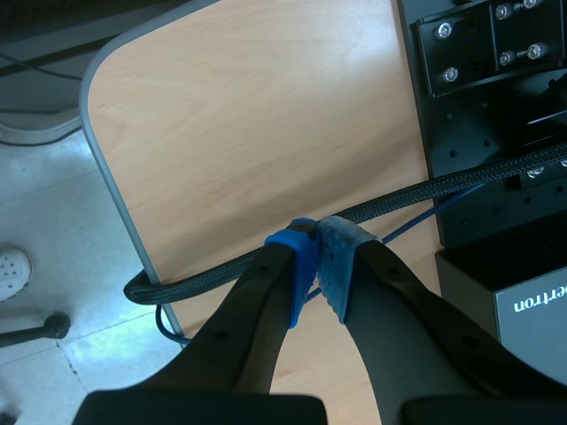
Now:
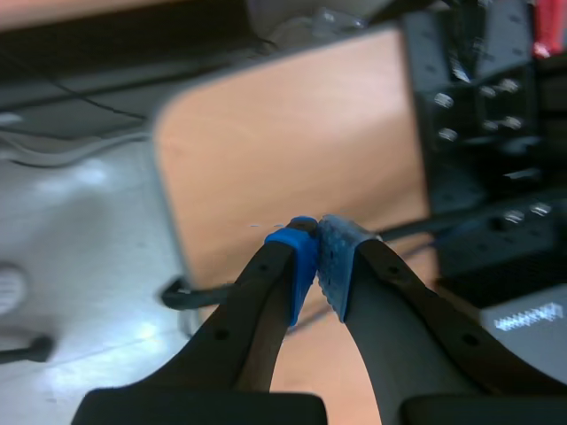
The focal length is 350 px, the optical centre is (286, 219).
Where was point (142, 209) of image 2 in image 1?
hidden
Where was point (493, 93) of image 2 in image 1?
[505, 12]
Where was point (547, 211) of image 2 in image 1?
out of view
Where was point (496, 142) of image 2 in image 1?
[511, 80]
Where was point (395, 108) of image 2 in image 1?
[384, 46]
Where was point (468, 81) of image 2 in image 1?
[474, 0]
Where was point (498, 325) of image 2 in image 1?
[516, 308]
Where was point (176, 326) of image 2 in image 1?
hidden
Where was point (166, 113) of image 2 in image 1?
[96, 78]
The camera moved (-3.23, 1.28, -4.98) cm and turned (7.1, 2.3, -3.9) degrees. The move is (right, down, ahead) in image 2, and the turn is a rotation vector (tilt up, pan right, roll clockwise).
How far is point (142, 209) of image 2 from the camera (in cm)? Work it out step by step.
Match in image 1: hidden, so can't triangulate
Depth ≈ 96.0 cm
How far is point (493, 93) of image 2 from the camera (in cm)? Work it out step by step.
Match in image 1: (505, 12)
Lens distortion: small
Without the rotation = (505, 12) rotated by (-7.1, -2.3, 3.9) degrees = (485, 84)
Parallax in y = 84 − 93 = -9 px, too small to triangulate
Depth ≈ 29.6 cm
